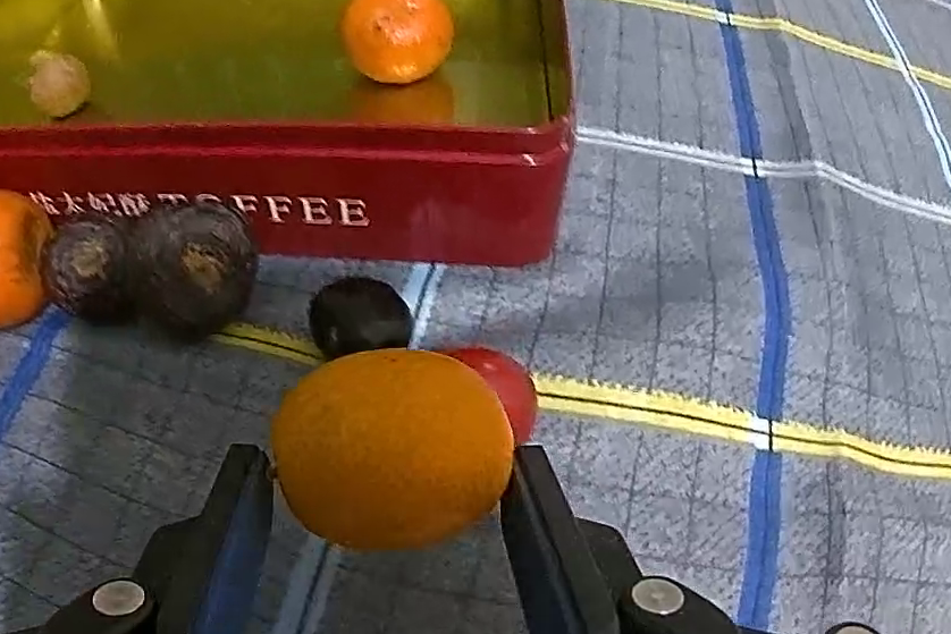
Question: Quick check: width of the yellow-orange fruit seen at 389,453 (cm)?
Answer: 3.9 centimeters

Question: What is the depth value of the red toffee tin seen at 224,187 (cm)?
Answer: 19.0 centimeters

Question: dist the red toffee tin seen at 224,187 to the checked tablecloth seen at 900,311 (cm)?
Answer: 21.7 centimeters

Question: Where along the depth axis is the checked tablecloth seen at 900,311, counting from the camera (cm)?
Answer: 18.4 centimeters

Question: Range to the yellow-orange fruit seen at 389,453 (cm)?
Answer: 10.3 centimeters

